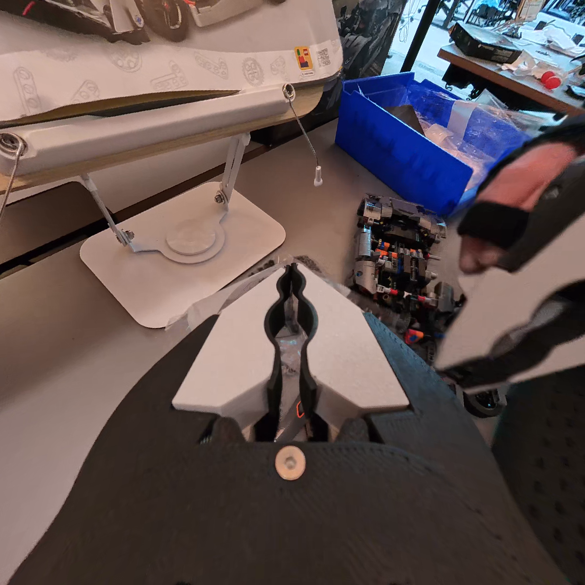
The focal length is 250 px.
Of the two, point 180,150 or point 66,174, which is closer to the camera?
point 66,174

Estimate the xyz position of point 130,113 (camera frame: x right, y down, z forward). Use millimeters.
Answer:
(-103, -113, 155)

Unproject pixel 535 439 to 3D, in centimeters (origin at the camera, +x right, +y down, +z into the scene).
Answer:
(23.9, 14.4, 24.1)

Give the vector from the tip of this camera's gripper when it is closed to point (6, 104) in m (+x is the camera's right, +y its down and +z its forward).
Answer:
(-0.142, -0.078, -0.030)

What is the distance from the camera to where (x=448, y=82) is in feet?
4.53

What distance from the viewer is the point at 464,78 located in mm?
1320

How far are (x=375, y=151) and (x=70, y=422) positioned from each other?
55.7 centimetres

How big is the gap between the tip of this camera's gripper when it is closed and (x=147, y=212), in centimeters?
29.6

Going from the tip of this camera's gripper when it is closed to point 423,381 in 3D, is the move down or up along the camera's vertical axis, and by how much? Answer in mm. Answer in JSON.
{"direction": "down", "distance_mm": 41}

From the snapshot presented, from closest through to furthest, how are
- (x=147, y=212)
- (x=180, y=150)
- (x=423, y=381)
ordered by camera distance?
(x=423, y=381), (x=147, y=212), (x=180, y=150)

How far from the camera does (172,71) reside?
0.518 ft

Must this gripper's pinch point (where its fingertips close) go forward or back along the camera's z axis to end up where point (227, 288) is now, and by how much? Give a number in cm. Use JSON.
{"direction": "forward", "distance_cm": 15.2}

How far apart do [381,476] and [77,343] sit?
0.31 meters

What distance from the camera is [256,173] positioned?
430 mm

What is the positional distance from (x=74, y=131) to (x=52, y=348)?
8.34 inches

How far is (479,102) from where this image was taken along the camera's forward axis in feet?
1.44

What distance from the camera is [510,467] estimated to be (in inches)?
8.97

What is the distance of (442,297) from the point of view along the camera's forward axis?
284 mm

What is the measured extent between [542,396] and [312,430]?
0.25 m

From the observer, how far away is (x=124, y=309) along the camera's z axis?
272 mm

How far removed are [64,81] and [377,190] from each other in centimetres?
43.5

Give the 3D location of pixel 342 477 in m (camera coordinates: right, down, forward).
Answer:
(0.010, 0.035, 0.047)

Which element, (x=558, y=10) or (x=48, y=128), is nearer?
(x=48, y=128)

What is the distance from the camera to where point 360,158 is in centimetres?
48.4

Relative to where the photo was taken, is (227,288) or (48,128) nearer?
(48,128)

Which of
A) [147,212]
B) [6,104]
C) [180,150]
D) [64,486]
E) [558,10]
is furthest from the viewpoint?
[558,10]

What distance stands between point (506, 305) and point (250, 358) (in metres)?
0.13
